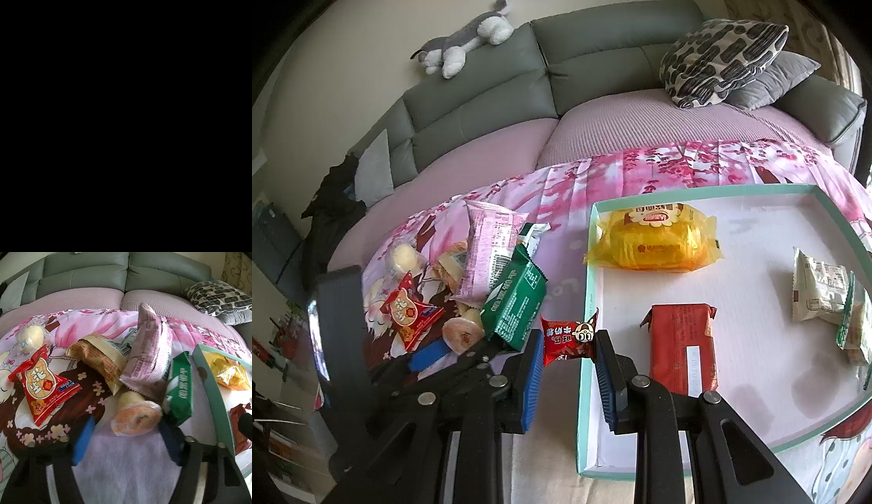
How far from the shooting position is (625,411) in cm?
6.9

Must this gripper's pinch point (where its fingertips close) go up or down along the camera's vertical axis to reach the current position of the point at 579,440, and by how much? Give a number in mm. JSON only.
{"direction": "down", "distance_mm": 55}

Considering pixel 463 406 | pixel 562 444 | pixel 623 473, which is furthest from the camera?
pixel 562 444

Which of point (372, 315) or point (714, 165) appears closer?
point (714, 165)

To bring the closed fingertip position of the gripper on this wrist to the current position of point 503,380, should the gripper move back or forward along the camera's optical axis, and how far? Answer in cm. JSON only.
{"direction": "back", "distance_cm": 5.0}

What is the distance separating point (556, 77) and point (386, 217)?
836 millimetres

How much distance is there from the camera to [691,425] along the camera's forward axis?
0.062 m

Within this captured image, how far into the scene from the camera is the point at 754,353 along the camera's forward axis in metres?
0.121

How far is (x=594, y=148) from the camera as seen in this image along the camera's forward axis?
16.00 inches

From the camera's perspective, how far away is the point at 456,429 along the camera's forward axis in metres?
0.063

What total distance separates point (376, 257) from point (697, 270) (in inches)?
23.72

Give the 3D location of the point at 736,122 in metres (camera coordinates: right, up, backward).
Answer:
(0.349, 0.312, -0.322)

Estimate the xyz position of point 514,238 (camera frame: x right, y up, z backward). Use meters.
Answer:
(-0.049, 0.033, -0.216)

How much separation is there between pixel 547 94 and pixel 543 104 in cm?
5.2

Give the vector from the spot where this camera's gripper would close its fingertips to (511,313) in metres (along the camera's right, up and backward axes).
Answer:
(-0.043, 0.006, -0.049)

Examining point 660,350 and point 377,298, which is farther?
point 377,298

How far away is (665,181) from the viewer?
264 mm

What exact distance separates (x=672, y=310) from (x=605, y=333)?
0.055 metres

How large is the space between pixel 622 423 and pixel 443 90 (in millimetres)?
1303

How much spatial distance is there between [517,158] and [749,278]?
21.72 inches

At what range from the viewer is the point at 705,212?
0.207m

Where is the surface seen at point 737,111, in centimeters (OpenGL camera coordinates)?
(38.6, 36.3, -33.6)

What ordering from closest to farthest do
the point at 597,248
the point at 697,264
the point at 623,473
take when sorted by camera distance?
the point at 623,473 < the point at 697,264 < the point at 597,248

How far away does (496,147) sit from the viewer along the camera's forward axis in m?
0.629

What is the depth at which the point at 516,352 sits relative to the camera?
0.628 ft

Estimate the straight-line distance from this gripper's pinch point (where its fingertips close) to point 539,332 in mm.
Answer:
22

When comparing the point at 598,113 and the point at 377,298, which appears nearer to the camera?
the point at 377,298
